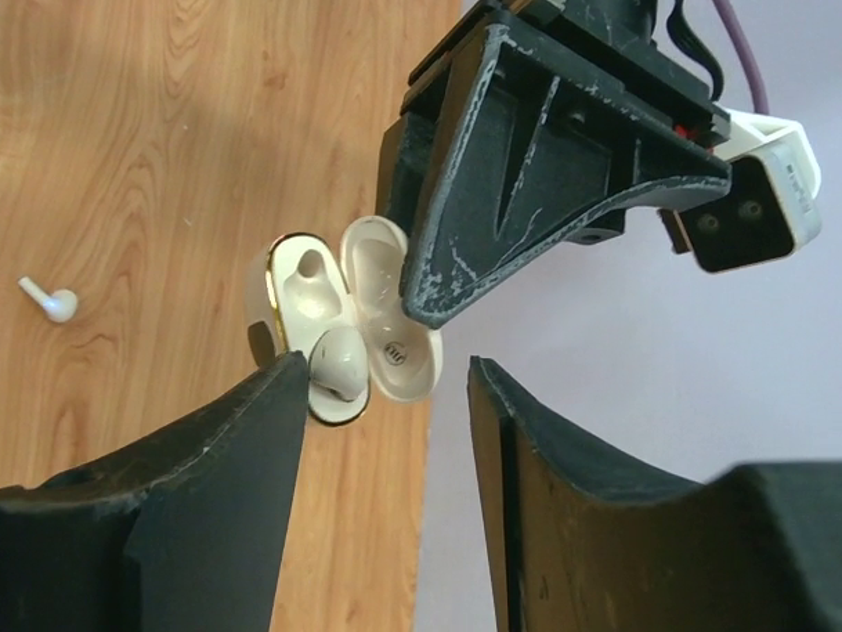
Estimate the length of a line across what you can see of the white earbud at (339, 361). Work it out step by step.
Actual size ~ 1.9 cm
Endpoints: (339, 327), (339, 397)
Size in the image = 397 - 327 = 70 px
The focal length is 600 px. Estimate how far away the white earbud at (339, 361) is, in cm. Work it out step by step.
Distance = focal length * actual size / size in the image = 600 * 1.9 / 70 = 16.3 cm
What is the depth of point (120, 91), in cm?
37.0
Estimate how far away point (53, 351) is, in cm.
33.0
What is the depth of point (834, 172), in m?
0.436
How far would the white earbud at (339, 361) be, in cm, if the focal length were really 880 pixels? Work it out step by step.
Distance = focal length * actual size / size in the image = 880 * 1.9 / 70 = 23.9 cm
